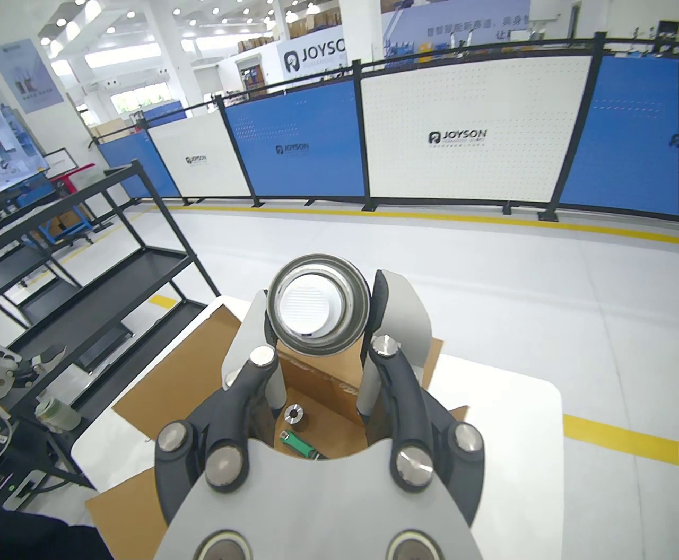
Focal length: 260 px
> what depth is the socket at pixel (294, 415) at
~0.519 metres
> Measure how far the socket at pixel (294, 415) and the spot at pixel (415, 190) are from each other.
~2.260 metres
> Given the spray can at pixel (318, 311) and the wrench at pixel (298, 443), return the one farther from the camera.
The wrench
> Depth-wise, which is further back, the box at pixel (174, 370) or the spot at pixel (583, 75)?
The spot at pixel (583, 75)
> The box at pixel (174, 370) from the wrench at pixel (298, 443), distance?
~0.267 metres
> Which is farther away in this picture, the spot at pixel (200, 379) or the spot at pixel (227, 269)?
The spot at pixel (227, 269)
> How far back from the lens is the spot at pixel (415, 190)?
~2.316 metres
> Range to the spot at pixel (312, 220)?
~2.644 metres
